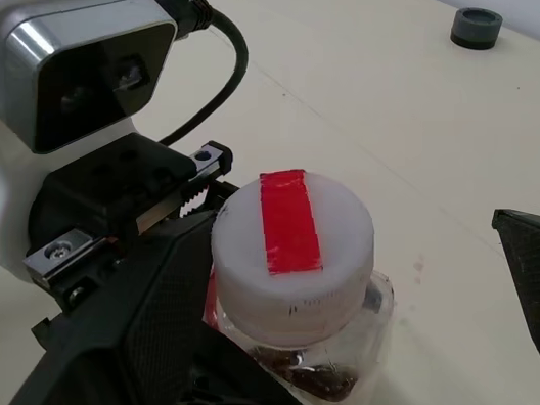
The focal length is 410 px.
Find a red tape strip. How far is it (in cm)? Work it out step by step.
Location: (289, 230)
Endpoints: (264, 225), (313, 219)
Apparent size = √((313 − 264)² + (225 − 219)²) = 49 px
Physical size ≈ 1.2 cm
Distance = focal length × physical size ÷ apparent size = 410 × 1.2 ÷ 49 = 10.0 cm
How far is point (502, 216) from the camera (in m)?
0.097
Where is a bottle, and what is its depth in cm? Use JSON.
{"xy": [315, 323], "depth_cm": 9.5}
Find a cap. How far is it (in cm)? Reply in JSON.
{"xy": [295, 308], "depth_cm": 9.0}
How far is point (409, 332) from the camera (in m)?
0.260
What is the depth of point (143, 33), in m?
0.103
